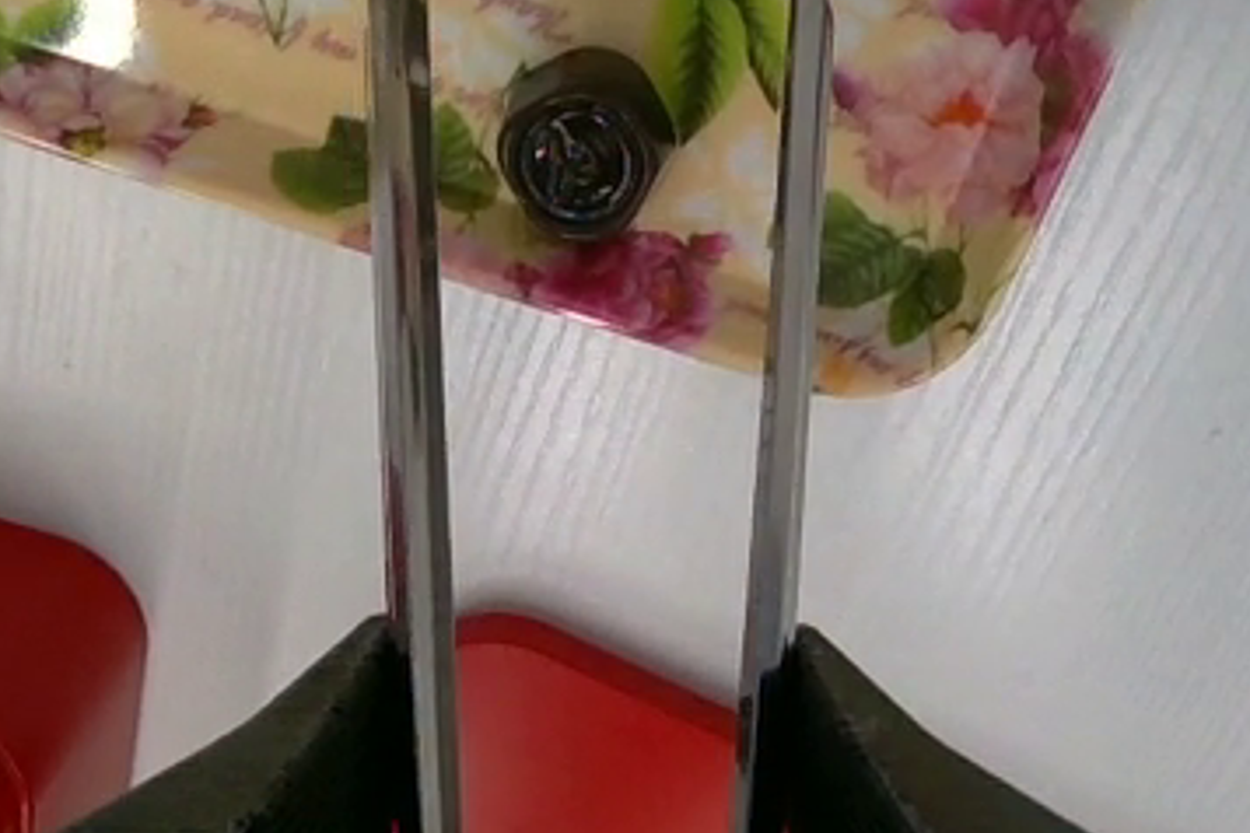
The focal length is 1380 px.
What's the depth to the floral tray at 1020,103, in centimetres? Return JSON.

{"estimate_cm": 20.9}

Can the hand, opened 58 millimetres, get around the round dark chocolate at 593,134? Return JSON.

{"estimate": true}

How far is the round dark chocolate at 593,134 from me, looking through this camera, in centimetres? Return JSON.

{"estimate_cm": 20.8}

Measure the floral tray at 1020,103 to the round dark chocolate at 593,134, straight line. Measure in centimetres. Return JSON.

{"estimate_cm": 6.5}

